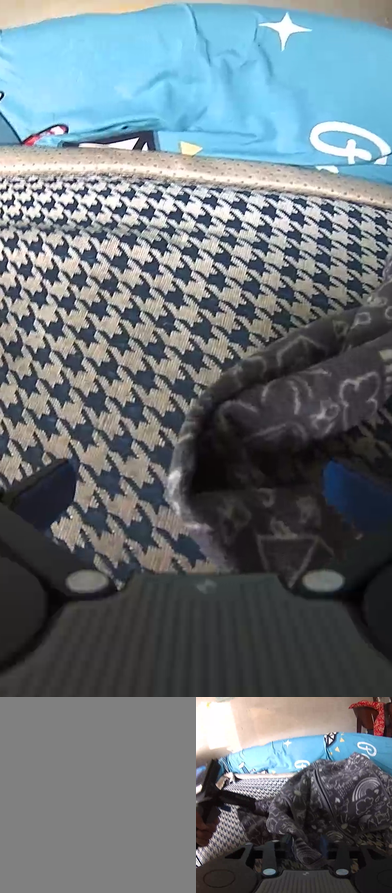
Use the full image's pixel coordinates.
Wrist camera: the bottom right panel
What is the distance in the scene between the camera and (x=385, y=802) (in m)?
0.23

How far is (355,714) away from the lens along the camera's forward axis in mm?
1157

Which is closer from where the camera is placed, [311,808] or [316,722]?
[311,808]

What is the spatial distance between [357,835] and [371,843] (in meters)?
0.04

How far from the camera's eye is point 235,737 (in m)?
0.89

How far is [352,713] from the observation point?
125.5 centimetres

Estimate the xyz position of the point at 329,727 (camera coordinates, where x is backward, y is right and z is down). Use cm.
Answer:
(-124.1, 38.8, -78.9)

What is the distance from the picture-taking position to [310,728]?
3.801 feet

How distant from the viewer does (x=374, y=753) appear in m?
0.41

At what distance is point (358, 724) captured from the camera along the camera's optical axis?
1.20 meters

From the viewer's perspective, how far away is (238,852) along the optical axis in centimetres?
7.4

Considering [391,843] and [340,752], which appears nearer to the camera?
[391,843]

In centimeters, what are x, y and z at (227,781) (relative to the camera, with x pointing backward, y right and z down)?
(-71.0, -42.5, -9.8)

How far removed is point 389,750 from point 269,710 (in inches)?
39.27

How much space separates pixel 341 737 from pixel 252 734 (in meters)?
0.79

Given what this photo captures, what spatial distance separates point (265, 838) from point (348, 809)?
0.21 metres

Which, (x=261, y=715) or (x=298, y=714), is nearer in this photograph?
(x=261, y=715)
